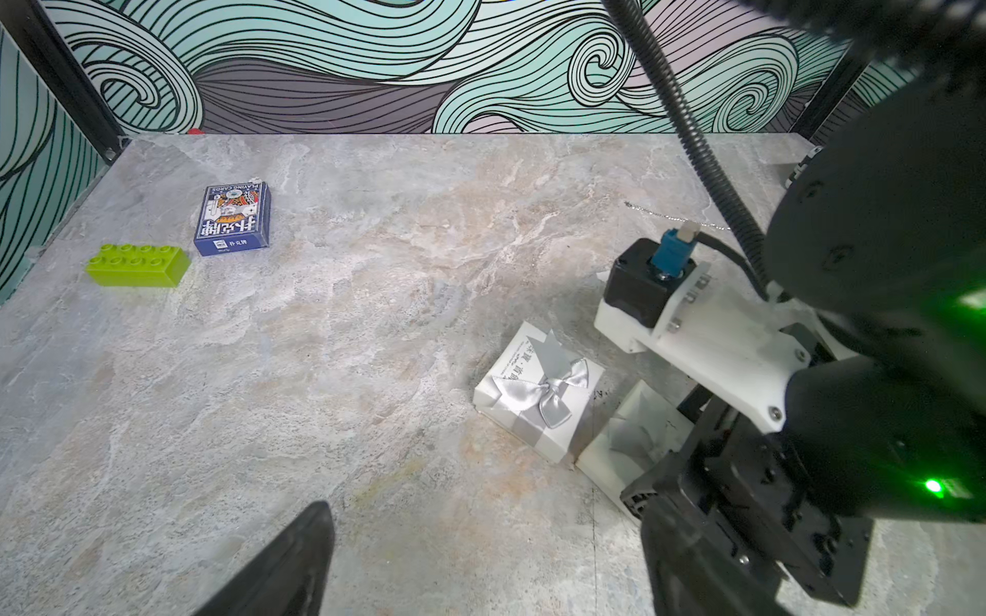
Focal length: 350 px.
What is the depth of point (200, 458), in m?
0.238
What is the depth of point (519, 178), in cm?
47.3
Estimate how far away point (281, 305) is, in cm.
31.7
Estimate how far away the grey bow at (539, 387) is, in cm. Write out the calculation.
Real size ≈ 6.1 cm
Edges: (518, 412), (570, 352)
Size in the image = √((570 - 518)² + (412 - 352)²) = 79 px
Depth = focal length × real size / size in the image = 350 × 6.1 / 79 = 27.0 cm
